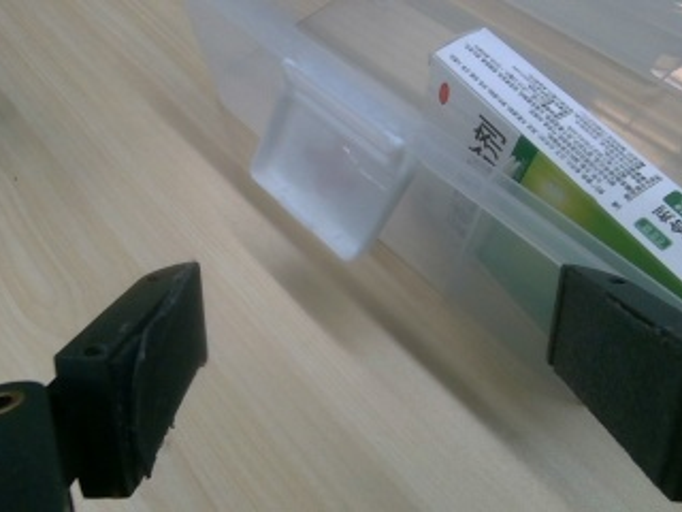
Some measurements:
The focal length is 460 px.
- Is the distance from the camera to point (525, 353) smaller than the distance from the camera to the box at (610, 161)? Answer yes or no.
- No
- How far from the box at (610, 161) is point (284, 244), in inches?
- 6.3 inches
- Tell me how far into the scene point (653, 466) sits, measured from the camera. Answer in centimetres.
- 7.3 centimetres
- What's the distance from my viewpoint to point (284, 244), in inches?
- 10.1 inches
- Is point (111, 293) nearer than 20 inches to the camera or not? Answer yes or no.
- Yes
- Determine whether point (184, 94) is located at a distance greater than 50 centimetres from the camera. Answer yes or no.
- No
